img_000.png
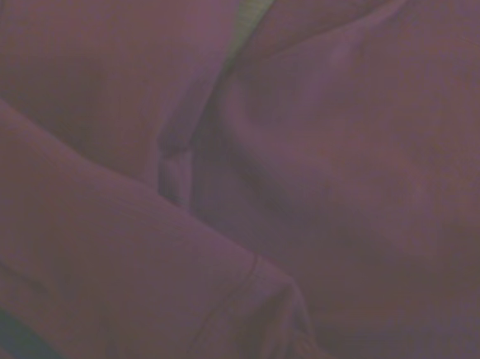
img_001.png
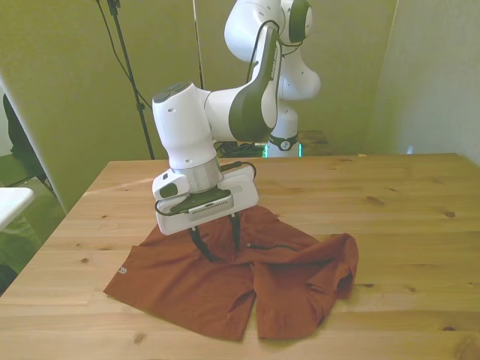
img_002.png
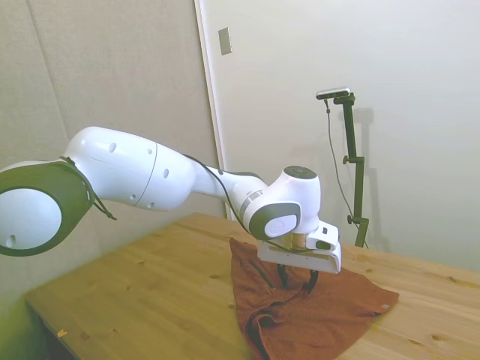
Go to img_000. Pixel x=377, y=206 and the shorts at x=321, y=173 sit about twenty-one millimetres from each other.
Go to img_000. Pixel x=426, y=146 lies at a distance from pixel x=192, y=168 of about seventy-nine millimetres.
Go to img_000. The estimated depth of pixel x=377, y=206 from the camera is one hundred sixty-four millimetres.
